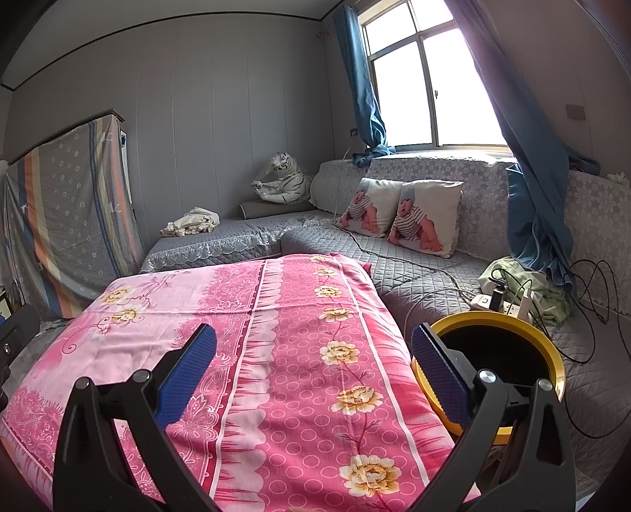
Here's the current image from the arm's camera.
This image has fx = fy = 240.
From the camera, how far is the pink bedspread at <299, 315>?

0.386 meters.

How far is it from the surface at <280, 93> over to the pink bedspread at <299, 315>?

2.631 meters.

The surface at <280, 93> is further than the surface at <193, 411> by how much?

1.992 meters.

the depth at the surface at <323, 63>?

2.270 meters.

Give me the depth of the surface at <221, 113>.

2.017 meters.

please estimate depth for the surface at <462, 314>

0.381 meters.

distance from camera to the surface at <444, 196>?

0.997 meters.

